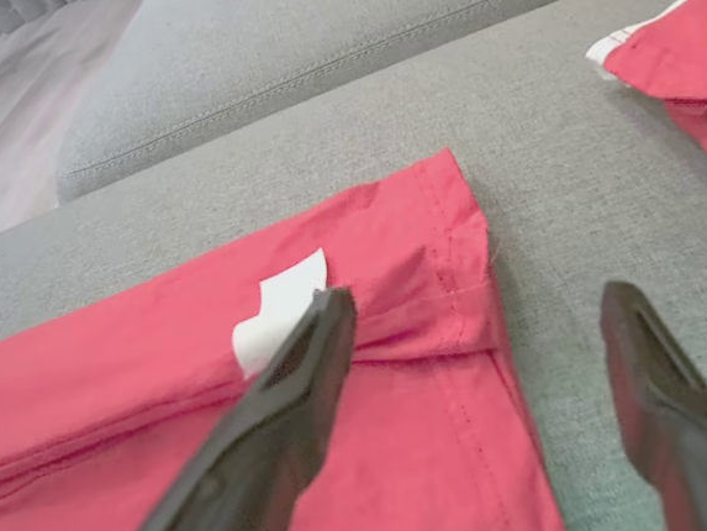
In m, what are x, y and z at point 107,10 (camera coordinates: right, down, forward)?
(-1.084, -1.147, 2.938)

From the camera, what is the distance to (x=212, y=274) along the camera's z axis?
24.4 cm

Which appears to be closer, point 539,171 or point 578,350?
point 578,350

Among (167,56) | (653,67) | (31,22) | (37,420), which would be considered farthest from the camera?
(31,22)

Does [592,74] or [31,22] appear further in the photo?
[31,22]

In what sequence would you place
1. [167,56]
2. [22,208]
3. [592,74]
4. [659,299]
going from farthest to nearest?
[22,208], [167,56], [592,74], [659,299]

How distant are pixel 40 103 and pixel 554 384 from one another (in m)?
2.380

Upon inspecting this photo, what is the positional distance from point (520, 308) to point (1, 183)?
183.8 cm

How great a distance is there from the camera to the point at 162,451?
20.1 cm

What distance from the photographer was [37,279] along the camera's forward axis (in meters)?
0.336

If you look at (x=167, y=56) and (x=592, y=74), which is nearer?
(x=592, y=74)

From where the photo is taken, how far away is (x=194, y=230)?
299 mm

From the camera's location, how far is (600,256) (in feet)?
0.596

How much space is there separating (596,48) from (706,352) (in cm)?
13.9

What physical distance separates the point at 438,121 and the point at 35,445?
0.198 metres

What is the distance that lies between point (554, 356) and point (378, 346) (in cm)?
5.1

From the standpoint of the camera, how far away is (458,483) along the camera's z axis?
0.145 m

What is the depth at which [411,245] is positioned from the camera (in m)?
0.190

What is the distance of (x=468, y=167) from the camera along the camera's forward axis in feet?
0.794

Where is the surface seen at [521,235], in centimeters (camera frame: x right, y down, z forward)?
(5.7, -1.0, 20.2)

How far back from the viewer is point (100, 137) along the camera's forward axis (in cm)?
59.1

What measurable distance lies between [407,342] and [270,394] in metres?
0.091

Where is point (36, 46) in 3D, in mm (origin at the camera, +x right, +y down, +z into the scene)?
(-1387, -975, 2956)
